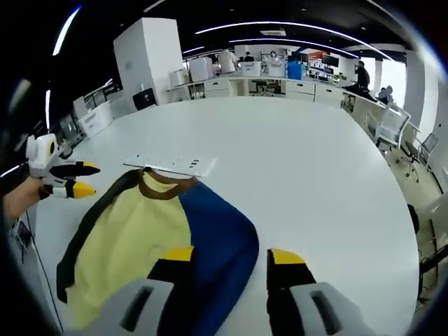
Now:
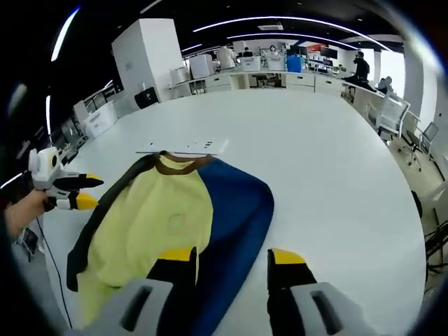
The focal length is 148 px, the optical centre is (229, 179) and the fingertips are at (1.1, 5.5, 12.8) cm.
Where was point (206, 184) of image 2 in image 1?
[187, 215]
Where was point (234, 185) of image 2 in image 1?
[217, 219]
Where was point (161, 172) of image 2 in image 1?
[143, 193]
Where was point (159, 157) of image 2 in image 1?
[143, 175]
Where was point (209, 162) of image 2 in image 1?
[192, 187]
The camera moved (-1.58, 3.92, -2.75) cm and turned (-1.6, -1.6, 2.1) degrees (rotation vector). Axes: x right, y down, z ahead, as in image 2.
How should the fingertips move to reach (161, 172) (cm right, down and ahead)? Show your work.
Same point in image 1: (143, 193)
Lens distortion: too large to triangulate
Estimated depth ≈ 27.4 cm
Right of the camera ≈ -13.8 cm
Down from the camera ≈ -1.4 cm
Offset = (right, down, depth) - fingertips = (-13.8, -1.4, 27.4) - (1.1, 5.5, 12.8) = (-14.9, -6.9, 14.6) cm
Between the fingers? no
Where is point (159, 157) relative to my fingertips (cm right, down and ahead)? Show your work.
Same point in image 1: (143, 175)
Lens distortion: too large to triangulate
Estimated depth ≈ 30.0 cm
Right of the camera ≈ -15.6 cm
Down from the camera ≈ -4.9 cm
Offset = (right, down, depth) - fingertips = (-15.6, -4.9, 30.0) - (1.1, 5.5, 12.8) = (-16.7, -10.4, 17.2) cm
Between the fingers? no
